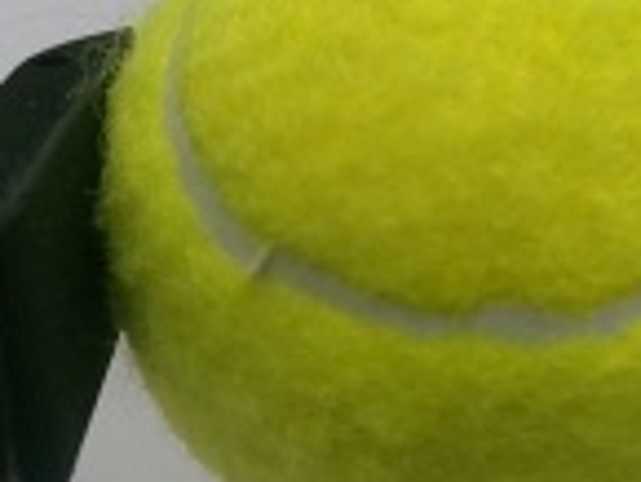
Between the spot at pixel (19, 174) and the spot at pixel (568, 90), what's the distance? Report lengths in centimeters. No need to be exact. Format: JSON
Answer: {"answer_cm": 5}
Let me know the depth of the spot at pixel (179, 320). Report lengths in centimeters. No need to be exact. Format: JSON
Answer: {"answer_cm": 9}
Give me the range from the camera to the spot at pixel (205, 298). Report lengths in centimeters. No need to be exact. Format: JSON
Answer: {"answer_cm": 8}
